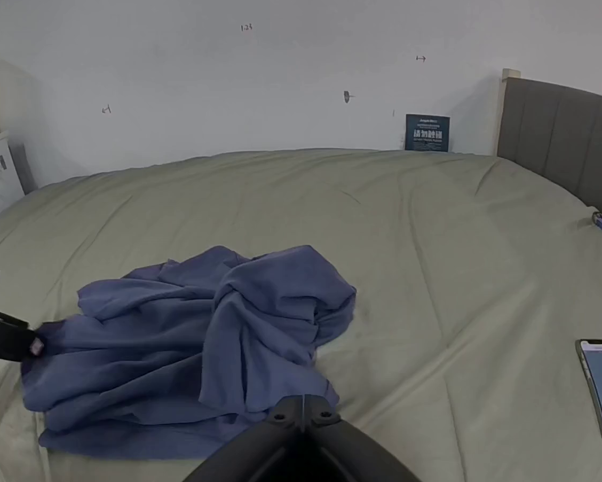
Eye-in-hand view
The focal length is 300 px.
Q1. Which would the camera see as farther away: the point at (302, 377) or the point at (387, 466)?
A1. point at (302, 377)

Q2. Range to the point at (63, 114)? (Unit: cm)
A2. 104.9

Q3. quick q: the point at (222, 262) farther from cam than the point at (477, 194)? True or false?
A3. False.

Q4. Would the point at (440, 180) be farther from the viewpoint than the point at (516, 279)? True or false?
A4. True.

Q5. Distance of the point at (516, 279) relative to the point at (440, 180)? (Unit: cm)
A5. 39.0

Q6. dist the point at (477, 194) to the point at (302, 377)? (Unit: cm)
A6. 59.2

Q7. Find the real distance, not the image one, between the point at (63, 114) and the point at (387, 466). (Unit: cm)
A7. 163.1

